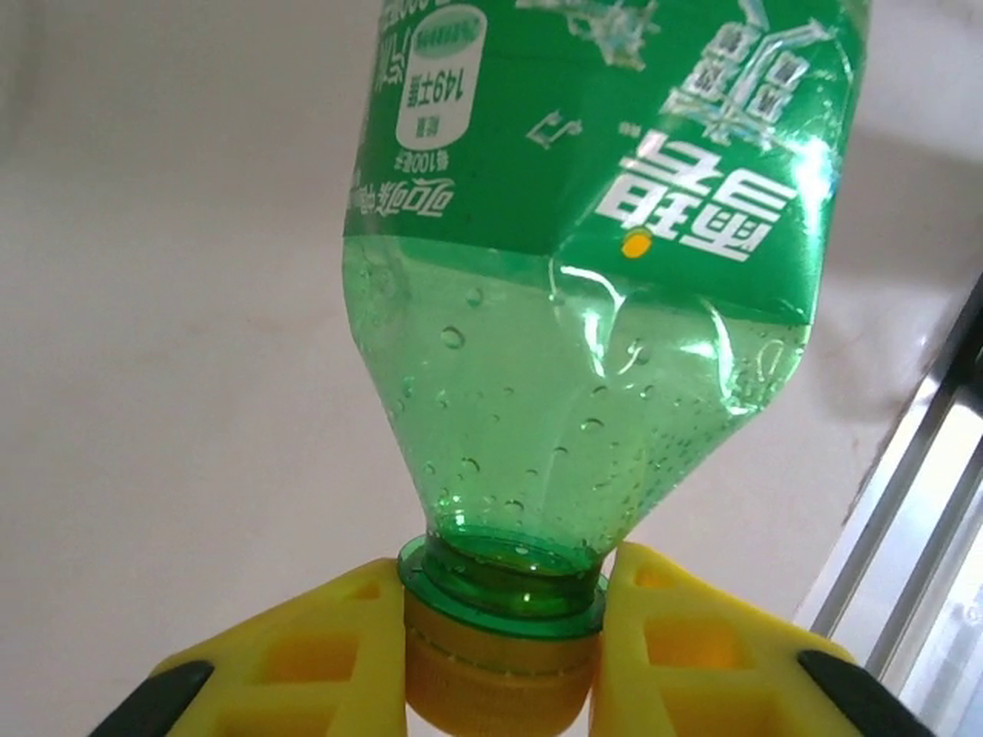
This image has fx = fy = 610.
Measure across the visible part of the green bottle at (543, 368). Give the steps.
Actual size ≈ 5.1 cm
Edges: (369, 368), (794, 368)
Size in pixels = 794 − 369 = 425 px
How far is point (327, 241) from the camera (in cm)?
22.3
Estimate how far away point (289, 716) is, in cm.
5.7
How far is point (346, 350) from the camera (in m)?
0.22
